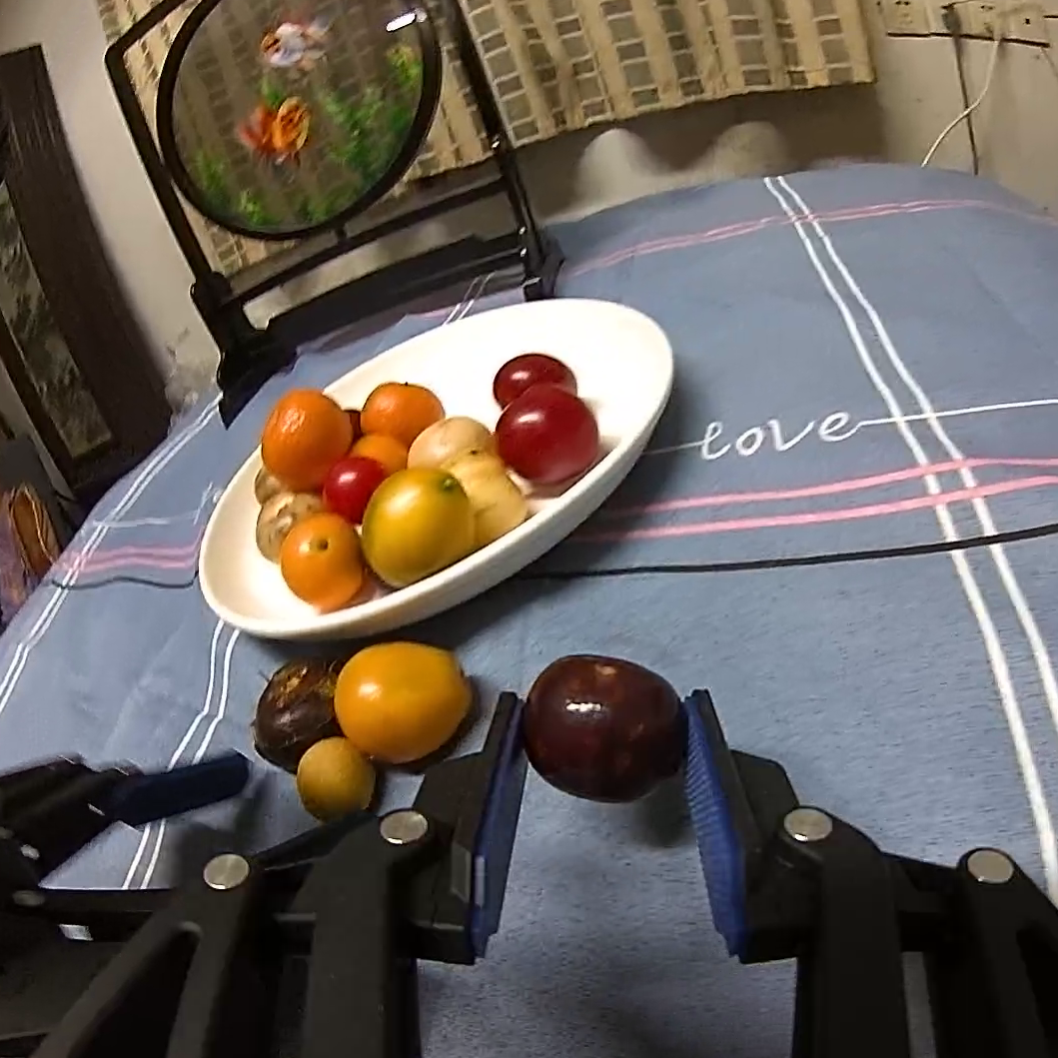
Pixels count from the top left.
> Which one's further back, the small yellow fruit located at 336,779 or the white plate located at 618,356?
the white plate
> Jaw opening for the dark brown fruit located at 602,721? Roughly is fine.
around 30mm
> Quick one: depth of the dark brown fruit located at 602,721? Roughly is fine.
around 104mm
